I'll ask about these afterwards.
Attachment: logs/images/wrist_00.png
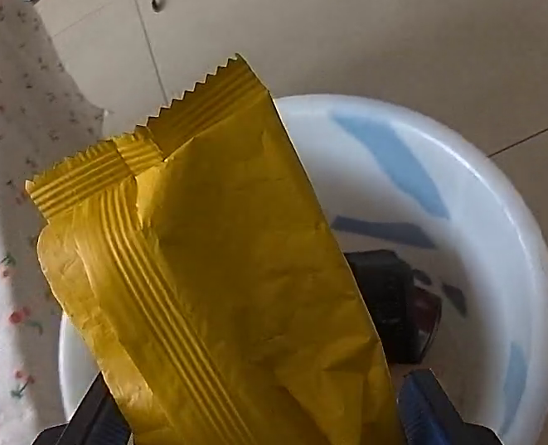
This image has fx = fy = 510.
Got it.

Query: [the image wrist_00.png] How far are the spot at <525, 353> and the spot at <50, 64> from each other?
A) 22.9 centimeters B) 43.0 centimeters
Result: B
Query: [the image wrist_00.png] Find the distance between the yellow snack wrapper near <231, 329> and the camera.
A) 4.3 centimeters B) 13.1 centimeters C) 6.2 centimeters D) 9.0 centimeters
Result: D
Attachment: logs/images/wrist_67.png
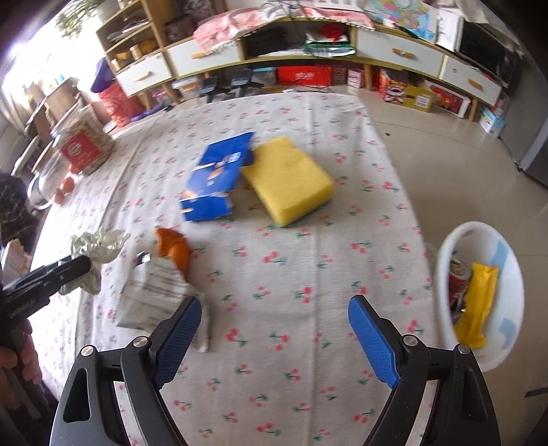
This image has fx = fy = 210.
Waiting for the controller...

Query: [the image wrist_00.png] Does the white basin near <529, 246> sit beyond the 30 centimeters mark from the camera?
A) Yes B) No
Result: B
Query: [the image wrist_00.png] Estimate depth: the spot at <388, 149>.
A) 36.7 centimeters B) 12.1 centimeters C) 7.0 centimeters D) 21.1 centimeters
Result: D
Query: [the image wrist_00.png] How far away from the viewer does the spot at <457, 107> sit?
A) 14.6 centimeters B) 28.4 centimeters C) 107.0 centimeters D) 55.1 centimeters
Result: D
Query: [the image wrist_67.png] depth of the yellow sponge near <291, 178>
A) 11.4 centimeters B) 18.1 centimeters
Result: B
